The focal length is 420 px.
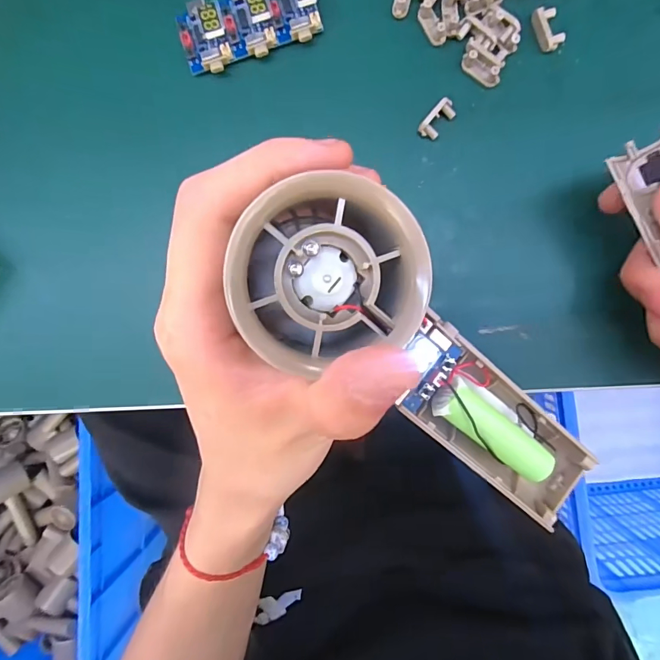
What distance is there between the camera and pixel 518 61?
19.0cm

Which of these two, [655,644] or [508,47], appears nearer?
[508,47]

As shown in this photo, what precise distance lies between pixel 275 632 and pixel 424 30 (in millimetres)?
402

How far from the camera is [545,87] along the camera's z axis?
7.49 inches

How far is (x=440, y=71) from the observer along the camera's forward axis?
194 mm

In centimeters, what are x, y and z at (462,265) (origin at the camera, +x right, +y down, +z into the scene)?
(6.3, -3.1, 19.8)

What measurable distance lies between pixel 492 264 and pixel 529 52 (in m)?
0.099

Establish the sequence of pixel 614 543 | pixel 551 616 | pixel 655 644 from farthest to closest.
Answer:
pixel 655 644
pixel 614 543
pixel 551 616

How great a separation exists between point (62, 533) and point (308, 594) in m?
0.647

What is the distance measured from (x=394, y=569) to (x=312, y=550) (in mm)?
66

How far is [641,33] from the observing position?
186 millimetres

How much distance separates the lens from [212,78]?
0.202 m

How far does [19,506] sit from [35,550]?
8.8 centimetres

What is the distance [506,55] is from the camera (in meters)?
0.188

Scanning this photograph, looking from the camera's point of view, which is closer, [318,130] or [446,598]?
[318,130]

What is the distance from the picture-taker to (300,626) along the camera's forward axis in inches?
12.89

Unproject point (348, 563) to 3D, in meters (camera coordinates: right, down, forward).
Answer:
(0.015, 0.183, 0.338)

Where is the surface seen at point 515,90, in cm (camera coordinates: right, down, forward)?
(8.7, -11.2, 19.2)

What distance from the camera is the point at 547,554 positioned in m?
0.330

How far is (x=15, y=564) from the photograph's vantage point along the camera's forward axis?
31.59 inches

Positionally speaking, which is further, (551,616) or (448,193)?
(551,616)

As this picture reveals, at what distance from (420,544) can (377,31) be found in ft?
1.118

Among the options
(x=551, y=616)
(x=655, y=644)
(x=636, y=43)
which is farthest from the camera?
(x=655, y=644)
